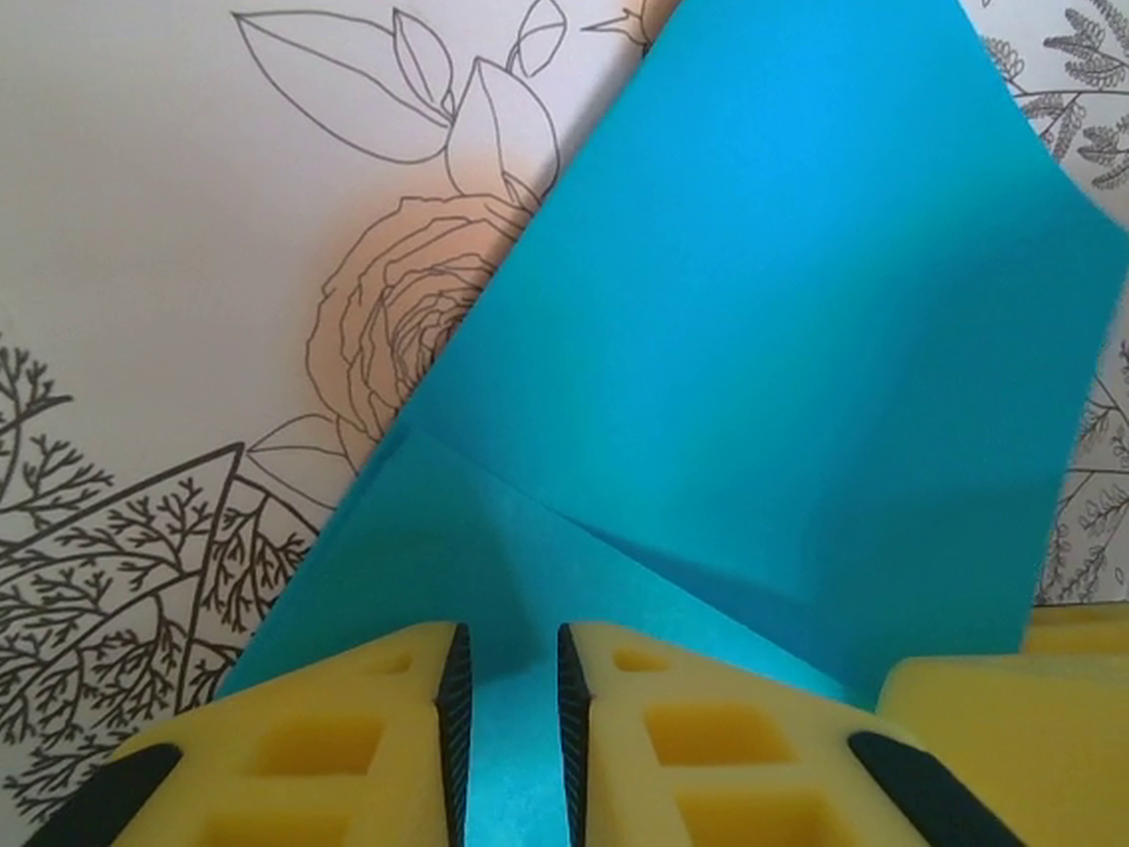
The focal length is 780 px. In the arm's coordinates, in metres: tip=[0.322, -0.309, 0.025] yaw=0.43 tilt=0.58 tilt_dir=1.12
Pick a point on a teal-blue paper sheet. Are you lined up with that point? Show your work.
Teal-blue paper sheet: pixel (768, 371)
Going straight down, the gripper lands at: (495, 637)
Gap right in the image ≈ 0.044 m
Gap up in the image ≈ 0.031 m
Image right, in the arm's axes = (cos(yaw), sin(yaw)) = (cos(0.43), sin(0.43)) = (0.909, 0.417)
Image up, in the arm's axes = (-sin(yaw), cos(yaw)) = (-0.417, 0.909)
Move = gap right * image right + gap up * image up = 0.044 * (0.909, 0.417) + 0.031 * (-0.417, 0.909) = (0.027, 0.047) m
New position = tip + move = (0.322, -0.309) + (0.027, 0.047) = (0.349, -0.262) m
Distance to move = sqrt(0.027^2 + 0.047^2) = 0.054 m
Lined up (within 0.02 m)? 0.054 >= 0.02, so no
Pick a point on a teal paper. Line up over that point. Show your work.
Teal paper: pixel (475, 550)
Going straight down, the gripper lands at: (495, 637)
Gap right in the image ≈ -0.002 m
Gap up in the image ≈ 0.012 m
Image right, in the arm's axes = (cos(yaw), sin(yaw)) = (cos(0.43), sin(0.43)) = (0.909, 0.417)
Image up, in the arm's axes = (-sin(yaw), cos(yaw)) = (-0.417, 0.909)
Move = gap right * image right + gap up * image up = -0.002 * (0.909, 0.417) + 0.012 * (-0.417, 0.909) = (-0.007, 0.010) m
New position = tip + move = (0.322, -0.309) + (-0.007, 0.010) = (0.315, -0.299) m
Distance to move = sqrt((-0.007)^2 + 0.010^2) = 0.012 m
Already lined up (within 0.02 m)? 0.012 < 0.02, so yes
